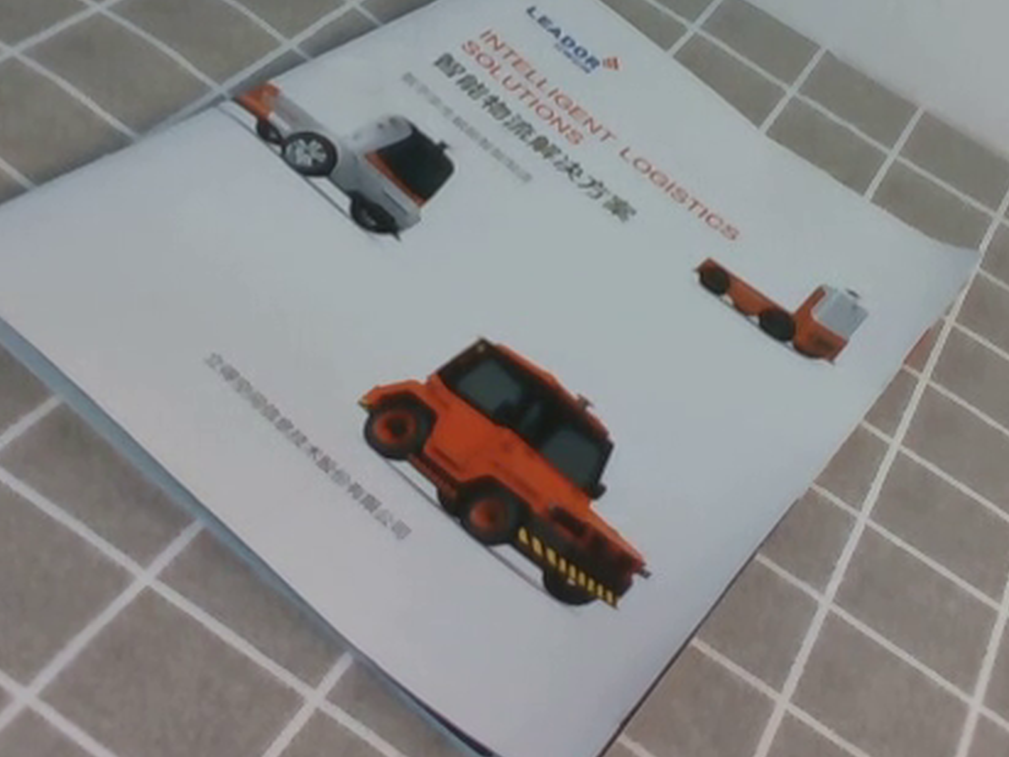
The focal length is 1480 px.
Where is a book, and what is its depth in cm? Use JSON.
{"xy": [466, 317], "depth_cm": 42.9}
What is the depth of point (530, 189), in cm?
48.1
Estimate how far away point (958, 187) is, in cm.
58.5
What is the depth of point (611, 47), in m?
0.556
